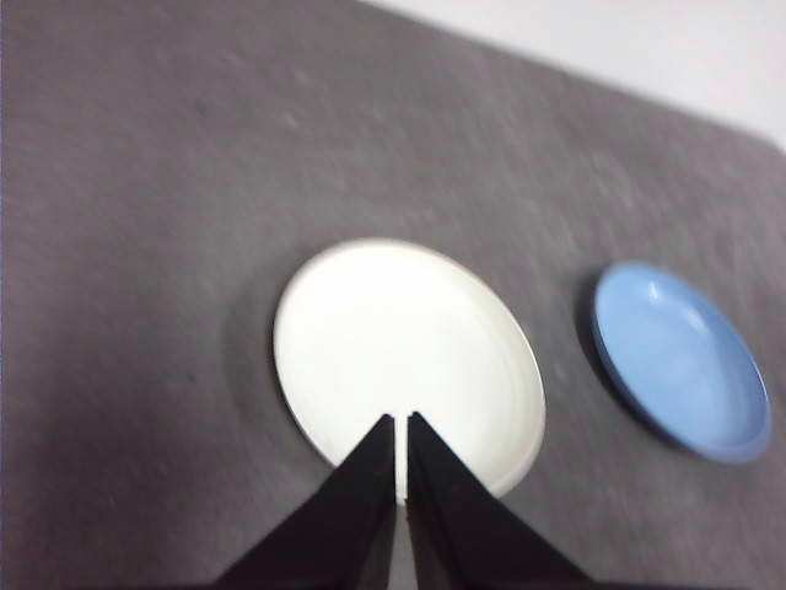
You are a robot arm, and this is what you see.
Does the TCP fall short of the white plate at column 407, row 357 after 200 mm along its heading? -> Yes
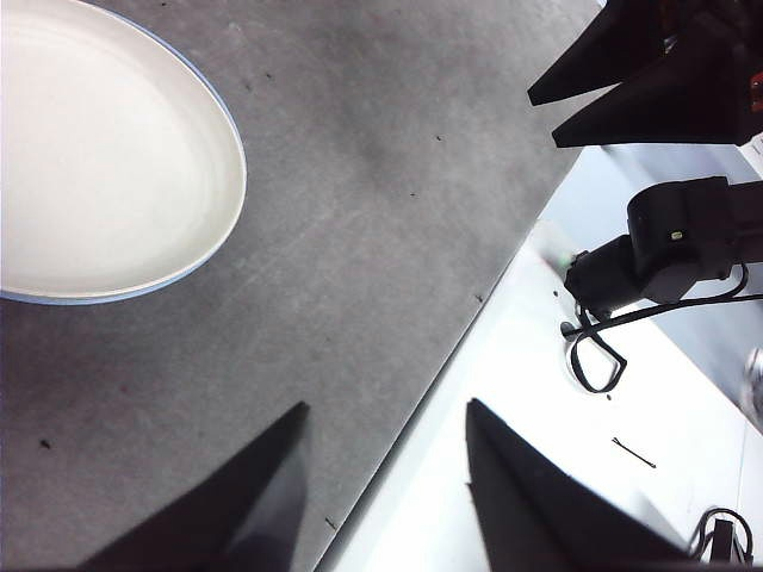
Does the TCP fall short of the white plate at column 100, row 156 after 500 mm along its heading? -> No
